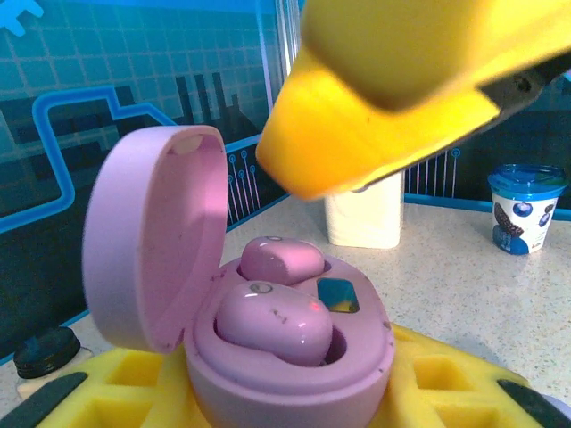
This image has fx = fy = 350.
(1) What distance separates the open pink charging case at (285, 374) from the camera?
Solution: 5.0 centimetres
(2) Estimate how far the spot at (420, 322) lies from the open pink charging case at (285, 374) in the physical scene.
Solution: 38.8 centimetres
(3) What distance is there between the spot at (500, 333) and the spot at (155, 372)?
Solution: 39.9 centimetres
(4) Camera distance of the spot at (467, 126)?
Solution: 8.7 centimetres
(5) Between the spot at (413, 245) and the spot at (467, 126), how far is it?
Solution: 49.6 centimetres
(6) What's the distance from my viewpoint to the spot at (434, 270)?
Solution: 48.2 centimetres
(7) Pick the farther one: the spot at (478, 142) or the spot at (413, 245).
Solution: the spot at (478, 142)
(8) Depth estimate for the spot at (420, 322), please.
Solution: 39.2 centimetres
